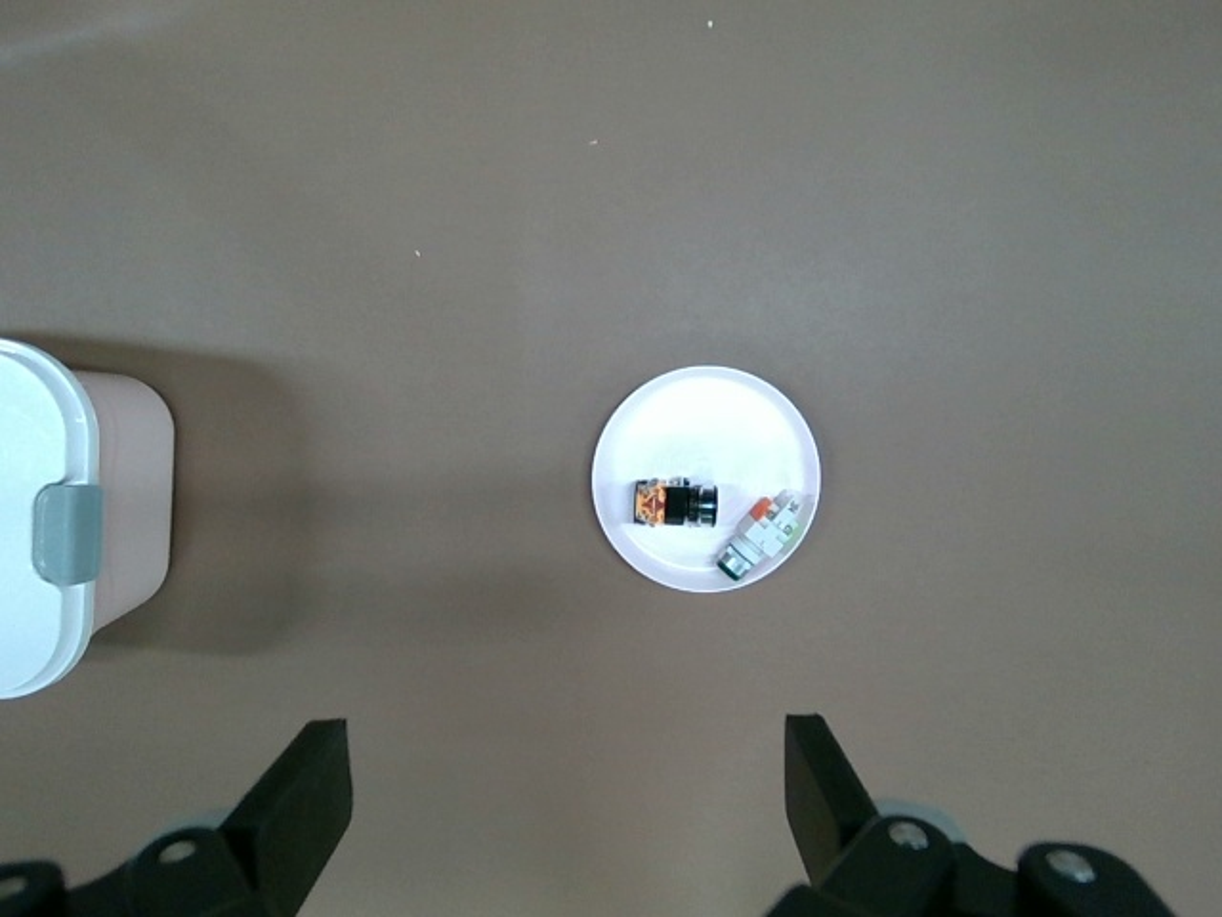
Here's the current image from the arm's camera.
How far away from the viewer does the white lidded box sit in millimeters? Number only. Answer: 475
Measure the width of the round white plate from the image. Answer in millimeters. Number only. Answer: 186
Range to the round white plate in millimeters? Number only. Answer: 608
